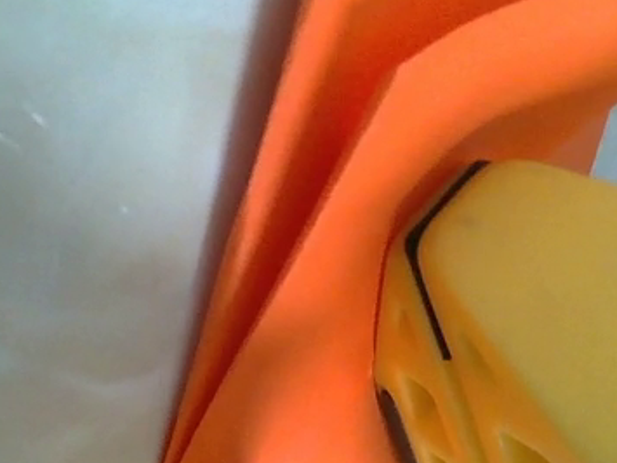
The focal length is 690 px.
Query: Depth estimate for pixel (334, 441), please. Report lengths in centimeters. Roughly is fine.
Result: approximately 10 centimeters
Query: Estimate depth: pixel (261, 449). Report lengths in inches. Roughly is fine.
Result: approximately 3 inches
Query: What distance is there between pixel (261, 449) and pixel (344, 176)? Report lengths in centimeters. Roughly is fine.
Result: approximately 4 centimeters
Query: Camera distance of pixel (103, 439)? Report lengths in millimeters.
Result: approximately 64 millimeters
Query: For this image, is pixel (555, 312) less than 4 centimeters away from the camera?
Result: nope
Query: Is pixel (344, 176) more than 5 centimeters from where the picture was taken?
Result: yep
